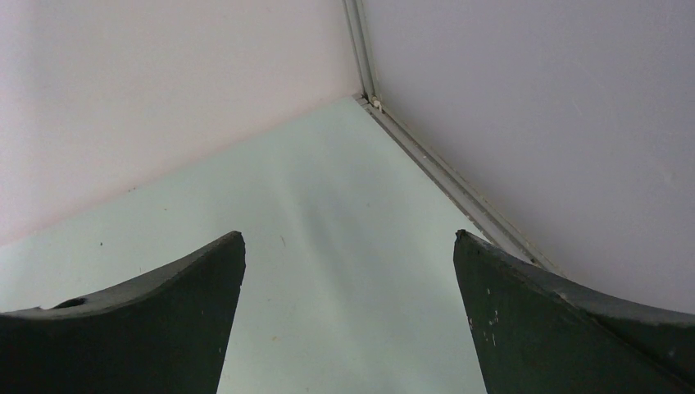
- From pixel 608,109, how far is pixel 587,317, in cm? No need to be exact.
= 30
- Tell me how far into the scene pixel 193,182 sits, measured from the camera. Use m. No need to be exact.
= 0.68
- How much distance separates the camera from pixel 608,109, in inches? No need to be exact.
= 11
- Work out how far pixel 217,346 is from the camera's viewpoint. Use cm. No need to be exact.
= 12
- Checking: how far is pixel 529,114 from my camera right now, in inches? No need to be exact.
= 15
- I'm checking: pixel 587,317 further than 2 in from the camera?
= yes
